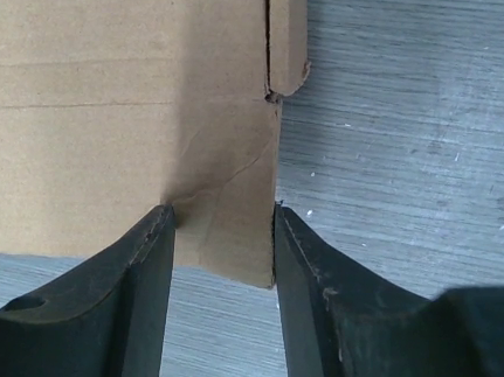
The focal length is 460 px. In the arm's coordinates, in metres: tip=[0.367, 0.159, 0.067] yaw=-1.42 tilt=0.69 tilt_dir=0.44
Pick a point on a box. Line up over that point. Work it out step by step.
Box: at (92, 48)
Spot straight below the gripper: (219, 213)
Gap right in the picture ≈ -0.037 m
Gap up in the picture ≈ 0.052 m
Picture right, in the arm's axes = (cos(yaw), sin(yaw)) = (cos(-1.42), sin(-1.42)) = (0.150, -0.989)
Picture up, in the arm's axes = (-sin(yaw), cos(yaw)) = (0.989, 0.150)
Move = gap right * picture right + gap up * picture up = -0.037 * (0.150, -0.989) + 0.052 * (0.989, 0.150) = (0.046, 0.044) m
Target = tip + move = (0.367, 0.159) + (0.046, 0.044) = (0.413, 0.203) m
Length of the move = sqrt(0.046^2 + 0.044^2) = 0.064 m
Lined up before the move (within 0.02 m)? 0.064 >= 0.02, so no
